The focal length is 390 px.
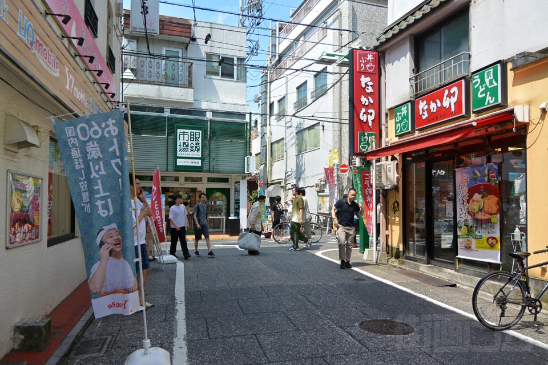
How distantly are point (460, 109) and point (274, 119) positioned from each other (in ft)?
79.4

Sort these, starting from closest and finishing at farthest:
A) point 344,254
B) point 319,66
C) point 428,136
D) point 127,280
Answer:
1. point 127,280
2. point 428,136
3. point 344,254
4. point 319,66

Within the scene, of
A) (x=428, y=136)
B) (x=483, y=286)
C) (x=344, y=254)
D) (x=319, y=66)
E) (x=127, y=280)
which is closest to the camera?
(x=127, y=280)

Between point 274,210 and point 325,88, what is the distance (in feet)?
35.8

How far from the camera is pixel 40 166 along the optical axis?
5609 millimetres

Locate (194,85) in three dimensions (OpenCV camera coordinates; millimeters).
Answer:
(-3885, -4721, 18844)

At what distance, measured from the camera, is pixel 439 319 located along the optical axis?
18.1ft

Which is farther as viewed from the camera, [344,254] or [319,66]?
[319,66]

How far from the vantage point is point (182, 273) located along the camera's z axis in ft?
28.9

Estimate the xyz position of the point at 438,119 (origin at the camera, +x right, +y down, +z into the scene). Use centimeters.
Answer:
(366, -141, 862)

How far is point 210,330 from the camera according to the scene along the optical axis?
5.04 m

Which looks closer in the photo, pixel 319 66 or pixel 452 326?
pixel 452 326

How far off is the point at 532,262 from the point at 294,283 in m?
4.15

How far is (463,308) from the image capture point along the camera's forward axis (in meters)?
6.16

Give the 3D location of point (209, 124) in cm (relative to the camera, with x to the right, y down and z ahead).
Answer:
(-305, -272, 1816)

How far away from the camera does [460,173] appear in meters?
8.07

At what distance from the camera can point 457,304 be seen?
6395 mm

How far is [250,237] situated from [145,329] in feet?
24.8

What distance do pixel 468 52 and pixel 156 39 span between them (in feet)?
48.4

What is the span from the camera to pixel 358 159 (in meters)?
11.4

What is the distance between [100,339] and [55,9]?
4.93m

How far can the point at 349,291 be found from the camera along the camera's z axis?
7.10 meters

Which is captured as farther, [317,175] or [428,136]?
[317,175]
